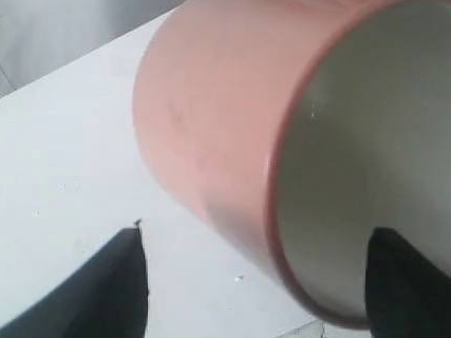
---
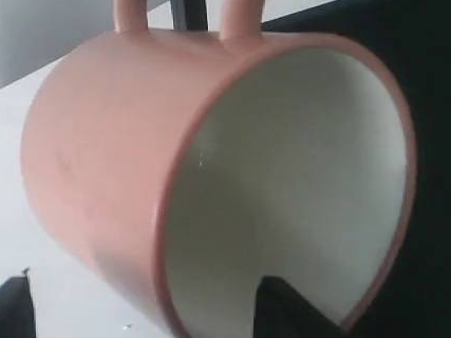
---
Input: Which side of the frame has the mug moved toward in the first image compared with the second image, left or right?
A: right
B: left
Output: A
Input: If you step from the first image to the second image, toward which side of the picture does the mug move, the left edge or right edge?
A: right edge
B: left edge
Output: B
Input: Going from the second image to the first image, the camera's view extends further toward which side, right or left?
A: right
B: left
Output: B
